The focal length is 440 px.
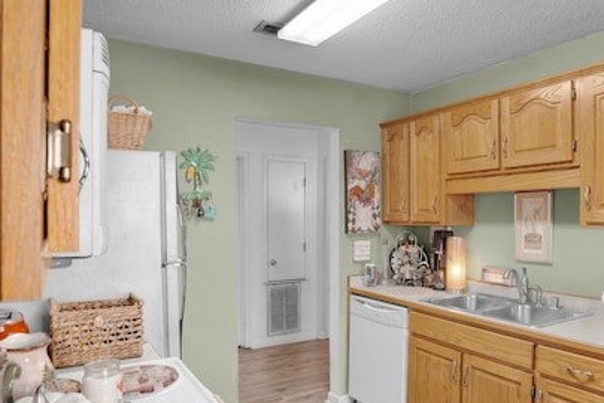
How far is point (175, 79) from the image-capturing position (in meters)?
2.92

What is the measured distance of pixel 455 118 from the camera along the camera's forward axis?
2897 mm

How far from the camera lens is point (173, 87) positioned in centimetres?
291

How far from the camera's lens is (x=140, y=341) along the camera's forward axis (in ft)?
5.67

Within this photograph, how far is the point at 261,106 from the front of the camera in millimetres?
3191

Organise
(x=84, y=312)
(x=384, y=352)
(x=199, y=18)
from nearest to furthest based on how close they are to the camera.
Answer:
(x=84, y=312), (x=199, y=18), (x=384, y=352)

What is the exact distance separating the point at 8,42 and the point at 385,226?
3431 mm

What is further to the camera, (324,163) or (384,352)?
(324,163)

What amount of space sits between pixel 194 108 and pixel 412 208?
5.51 ft

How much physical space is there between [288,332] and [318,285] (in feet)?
2.14

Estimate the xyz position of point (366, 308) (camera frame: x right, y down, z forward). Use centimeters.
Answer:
(48, 80, 317)

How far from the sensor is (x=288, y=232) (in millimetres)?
5091

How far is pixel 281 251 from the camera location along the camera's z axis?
5.04 metres

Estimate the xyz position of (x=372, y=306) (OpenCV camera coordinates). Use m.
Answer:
(0.52, 0.77, 3.10)

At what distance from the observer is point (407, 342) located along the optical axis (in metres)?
2.80

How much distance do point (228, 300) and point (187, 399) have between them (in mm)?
1749

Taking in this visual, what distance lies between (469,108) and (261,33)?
136cm

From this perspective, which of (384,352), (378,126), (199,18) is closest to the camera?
(199,18)

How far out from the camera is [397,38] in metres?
2.58

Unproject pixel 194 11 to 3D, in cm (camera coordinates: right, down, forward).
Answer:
(-53, -94, 236)

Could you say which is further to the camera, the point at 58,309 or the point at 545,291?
the point at 545,291

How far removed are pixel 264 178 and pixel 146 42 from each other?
2338mm

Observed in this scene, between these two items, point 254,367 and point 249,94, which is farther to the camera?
point 254,367
